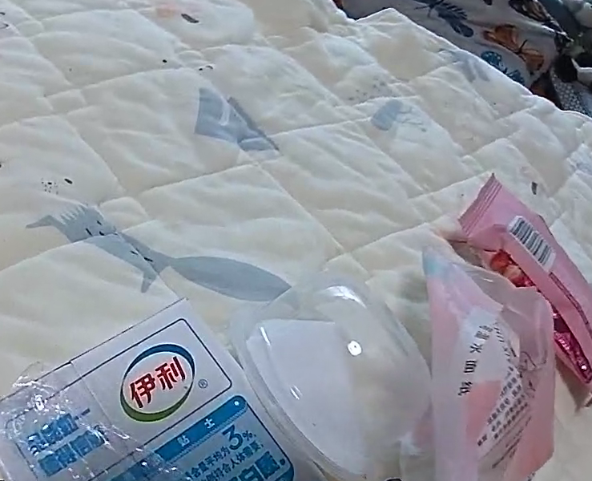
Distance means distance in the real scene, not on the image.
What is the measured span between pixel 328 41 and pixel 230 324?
0.24 meters

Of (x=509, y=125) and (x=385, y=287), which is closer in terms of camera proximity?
(x=385, y=287)

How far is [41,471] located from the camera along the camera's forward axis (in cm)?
8.6

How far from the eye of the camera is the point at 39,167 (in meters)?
0.19

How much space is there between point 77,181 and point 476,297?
0.515 feet

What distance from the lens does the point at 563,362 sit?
247 millimetres

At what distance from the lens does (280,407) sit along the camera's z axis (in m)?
0.12

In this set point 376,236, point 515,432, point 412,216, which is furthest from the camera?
point 412,216

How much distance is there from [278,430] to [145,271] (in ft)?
0.28

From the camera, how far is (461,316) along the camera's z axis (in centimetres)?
14.5

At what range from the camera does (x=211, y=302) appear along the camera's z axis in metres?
0.18

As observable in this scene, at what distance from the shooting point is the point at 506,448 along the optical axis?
0.13m

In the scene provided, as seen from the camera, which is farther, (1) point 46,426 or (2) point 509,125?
(2) point 509,125

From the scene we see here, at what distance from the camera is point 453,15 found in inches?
48.21

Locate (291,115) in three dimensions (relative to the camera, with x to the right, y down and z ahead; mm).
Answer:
(0, -68, 266)

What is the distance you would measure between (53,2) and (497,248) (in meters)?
0.29

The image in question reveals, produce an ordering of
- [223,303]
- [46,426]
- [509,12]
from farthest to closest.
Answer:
[509,12], [223,303], [46,426]

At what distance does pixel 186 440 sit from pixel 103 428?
0.76 inches

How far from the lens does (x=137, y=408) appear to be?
0.339 ft

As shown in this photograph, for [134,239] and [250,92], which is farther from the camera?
[250,92]

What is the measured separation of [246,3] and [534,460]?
1.069 ft

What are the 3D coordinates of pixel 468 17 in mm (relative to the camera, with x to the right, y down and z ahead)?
(499, -639, 1229)

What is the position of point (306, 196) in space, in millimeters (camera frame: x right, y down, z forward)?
(5, -20, 231)
